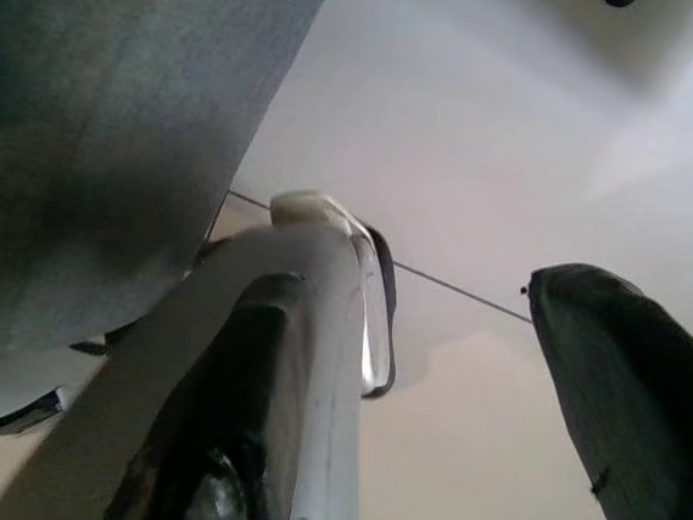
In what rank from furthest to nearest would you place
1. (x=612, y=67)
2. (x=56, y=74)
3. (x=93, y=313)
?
(x=612, y=67) → (x=93, y=313) → (x=56, y=74)

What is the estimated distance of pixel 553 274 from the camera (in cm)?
9.6

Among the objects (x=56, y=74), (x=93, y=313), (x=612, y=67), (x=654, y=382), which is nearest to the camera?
(x=654, y=382)

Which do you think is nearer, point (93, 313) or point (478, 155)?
point (93, 313)

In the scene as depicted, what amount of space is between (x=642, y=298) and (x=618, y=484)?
1.09 inches

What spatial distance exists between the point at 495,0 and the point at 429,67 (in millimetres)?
95

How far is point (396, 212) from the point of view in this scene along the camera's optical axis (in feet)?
1.824

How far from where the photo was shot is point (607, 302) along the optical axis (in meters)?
0.076

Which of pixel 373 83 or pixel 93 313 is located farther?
pixel 373 83

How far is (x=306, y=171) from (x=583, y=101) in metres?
0.308

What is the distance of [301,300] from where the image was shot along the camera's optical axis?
0.086 meters

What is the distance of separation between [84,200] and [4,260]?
4.6cm

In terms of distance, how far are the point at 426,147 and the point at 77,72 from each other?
387 mm

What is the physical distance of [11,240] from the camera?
9.08 inches

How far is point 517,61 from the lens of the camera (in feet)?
1.685

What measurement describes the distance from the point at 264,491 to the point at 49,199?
227 millimetres

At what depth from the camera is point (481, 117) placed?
527mm

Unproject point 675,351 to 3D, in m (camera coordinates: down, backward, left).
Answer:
(0.012, -0.065, -0.044)

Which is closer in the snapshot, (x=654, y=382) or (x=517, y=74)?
(x=654, y=382)

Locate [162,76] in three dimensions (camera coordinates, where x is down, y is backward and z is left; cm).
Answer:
(-9.5, -25.0, 9.5)

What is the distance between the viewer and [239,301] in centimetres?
8.3

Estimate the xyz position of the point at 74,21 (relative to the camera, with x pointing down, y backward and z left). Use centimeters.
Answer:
(-10.2, -20.5, 11.6)

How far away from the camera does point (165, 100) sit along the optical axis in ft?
0.865
